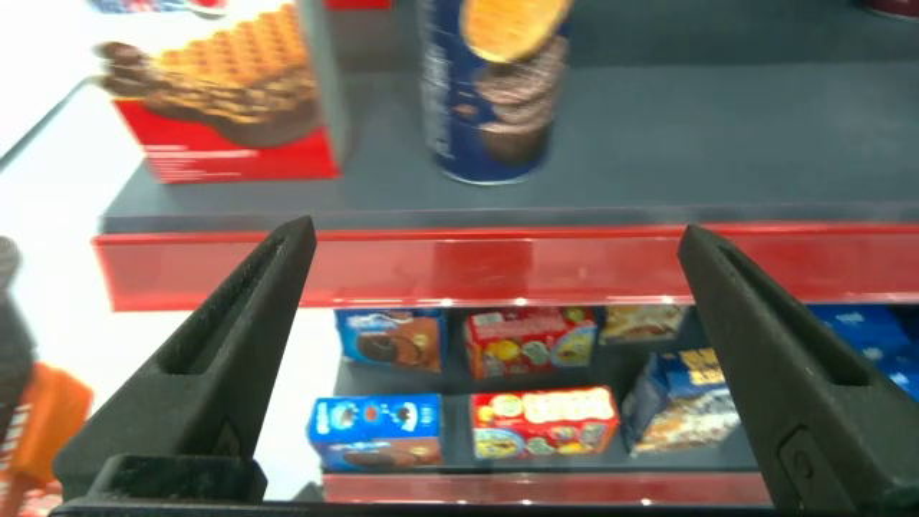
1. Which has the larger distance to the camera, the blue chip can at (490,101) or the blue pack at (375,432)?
the blue pack
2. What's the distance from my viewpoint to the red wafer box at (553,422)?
approx. 47.0 cm
